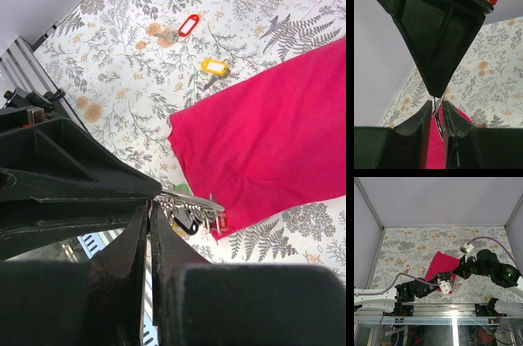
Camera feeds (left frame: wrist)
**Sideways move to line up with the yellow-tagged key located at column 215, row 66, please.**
0.108 m right

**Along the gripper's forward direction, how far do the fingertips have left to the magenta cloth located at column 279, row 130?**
0.237 m

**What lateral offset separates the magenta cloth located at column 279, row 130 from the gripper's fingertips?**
0.188 m right

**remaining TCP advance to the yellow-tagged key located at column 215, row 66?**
0.374 m

